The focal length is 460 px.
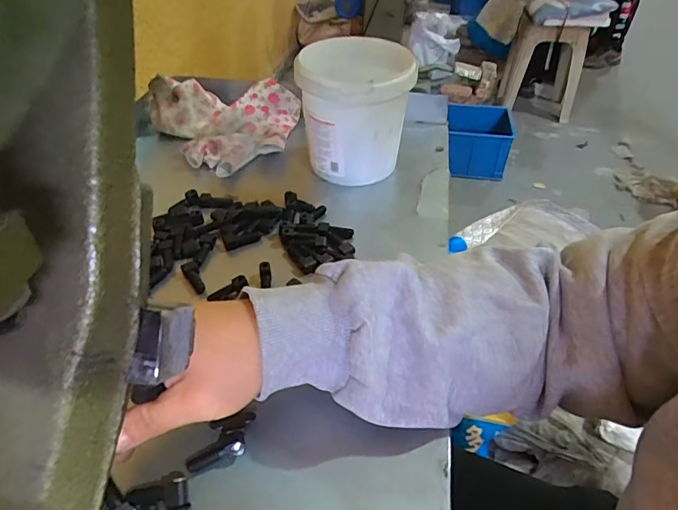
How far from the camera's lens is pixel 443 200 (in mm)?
492

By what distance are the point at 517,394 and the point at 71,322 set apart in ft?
0.90

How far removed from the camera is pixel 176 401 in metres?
0.25

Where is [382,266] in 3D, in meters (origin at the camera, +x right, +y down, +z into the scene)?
(0.026, 0.007, 0.282)

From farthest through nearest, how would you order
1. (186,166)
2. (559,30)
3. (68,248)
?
(559,30) → (186,166) → (68,248)

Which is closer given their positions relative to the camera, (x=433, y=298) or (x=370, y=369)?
(x=370, y=369)

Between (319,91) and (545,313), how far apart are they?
0.28 meters

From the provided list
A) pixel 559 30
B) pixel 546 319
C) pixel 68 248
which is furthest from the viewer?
pixel 559 30

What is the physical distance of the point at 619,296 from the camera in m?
0.28

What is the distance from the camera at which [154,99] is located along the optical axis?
23.12 inches

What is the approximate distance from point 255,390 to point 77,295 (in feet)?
0.54

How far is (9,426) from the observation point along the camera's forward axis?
0.12 m

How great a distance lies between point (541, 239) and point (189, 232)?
0.71 meters

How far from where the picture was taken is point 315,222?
461 millimetres

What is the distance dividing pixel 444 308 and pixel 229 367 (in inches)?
5.31

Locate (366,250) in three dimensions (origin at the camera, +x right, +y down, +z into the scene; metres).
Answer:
(0.026, -0.004, 0.437)

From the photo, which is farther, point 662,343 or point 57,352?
point 662,343

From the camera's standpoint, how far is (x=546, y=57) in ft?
7.68

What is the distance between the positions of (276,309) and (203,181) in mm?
313

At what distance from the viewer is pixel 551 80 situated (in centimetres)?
253.4

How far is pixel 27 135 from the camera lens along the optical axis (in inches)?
4.22

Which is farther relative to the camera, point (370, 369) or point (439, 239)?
point (439, 239)

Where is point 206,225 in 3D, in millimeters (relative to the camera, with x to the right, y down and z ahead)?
(-132, -29, 462)
